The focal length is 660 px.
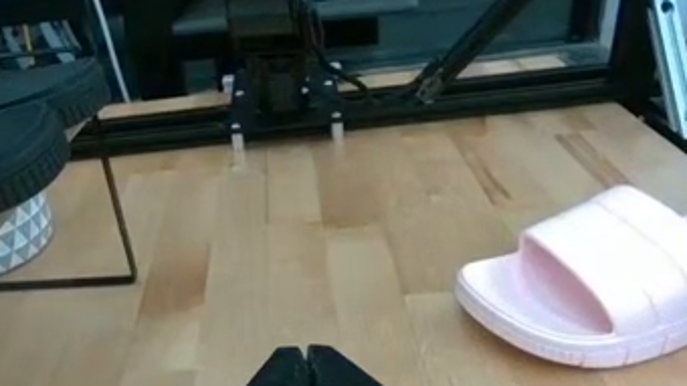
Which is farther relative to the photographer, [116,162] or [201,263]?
[116,162]

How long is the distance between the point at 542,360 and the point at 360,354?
106 mm

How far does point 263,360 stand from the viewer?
1.328 ft

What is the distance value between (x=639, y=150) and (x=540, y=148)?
8.4 centimetres

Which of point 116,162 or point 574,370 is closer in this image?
point 574,370

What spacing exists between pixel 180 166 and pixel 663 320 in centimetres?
46.3

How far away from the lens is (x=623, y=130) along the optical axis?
0.690m

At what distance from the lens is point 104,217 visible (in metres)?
0.586

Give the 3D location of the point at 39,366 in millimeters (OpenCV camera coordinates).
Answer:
(-203, 115, 403)

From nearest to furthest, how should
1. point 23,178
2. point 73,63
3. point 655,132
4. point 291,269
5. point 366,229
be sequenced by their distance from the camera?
point 23,178 < point 73,63 < point 291,269 < point 366,229 < point 655,132

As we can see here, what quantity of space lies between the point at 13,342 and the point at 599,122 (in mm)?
587

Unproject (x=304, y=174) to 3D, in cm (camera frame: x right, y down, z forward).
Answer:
(-4.1, -1.7, 64.3)

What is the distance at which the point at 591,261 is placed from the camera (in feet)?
1.315

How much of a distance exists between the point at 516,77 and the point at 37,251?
0.542 meters

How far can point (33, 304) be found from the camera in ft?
1.535

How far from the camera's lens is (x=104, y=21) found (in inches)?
38.20

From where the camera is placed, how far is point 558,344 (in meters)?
0.383

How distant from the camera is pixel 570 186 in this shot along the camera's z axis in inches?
23.31

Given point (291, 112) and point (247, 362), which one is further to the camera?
point (291, 112)

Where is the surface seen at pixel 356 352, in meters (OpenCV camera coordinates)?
(0.007, 0.100, 0.409)

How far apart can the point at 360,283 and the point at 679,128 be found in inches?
14.78

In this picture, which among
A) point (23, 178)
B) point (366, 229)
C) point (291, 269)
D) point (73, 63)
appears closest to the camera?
point (23, 178)

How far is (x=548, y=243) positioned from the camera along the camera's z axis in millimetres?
417
